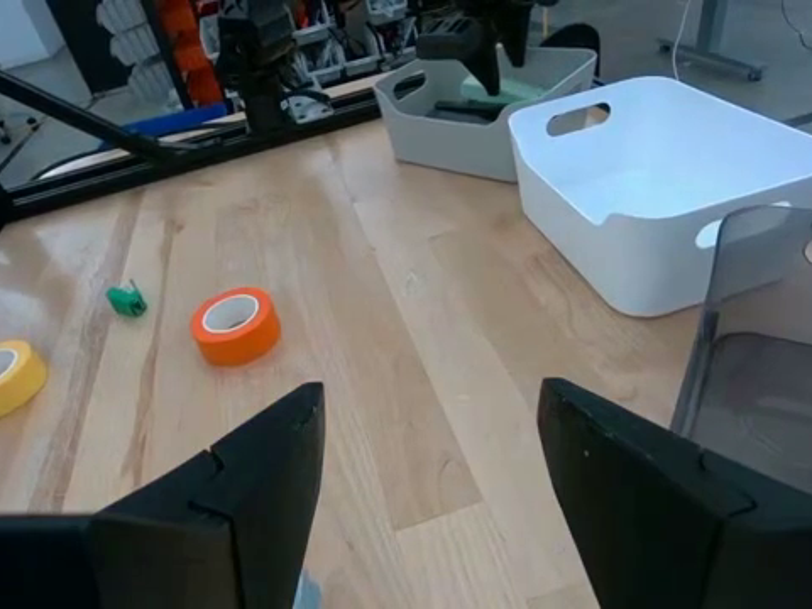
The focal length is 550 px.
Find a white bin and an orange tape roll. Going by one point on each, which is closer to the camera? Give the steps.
White bin: pixel (633, 183), depth ≈ 47.1 cm
Orange tape roll: pixel (234, 320), depth ≈ 40.8 cm
Comparison: 40.8 < 47.1
Answer: orange tape roll
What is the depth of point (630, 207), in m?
0.448
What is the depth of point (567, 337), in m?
0.351
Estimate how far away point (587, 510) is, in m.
0.086
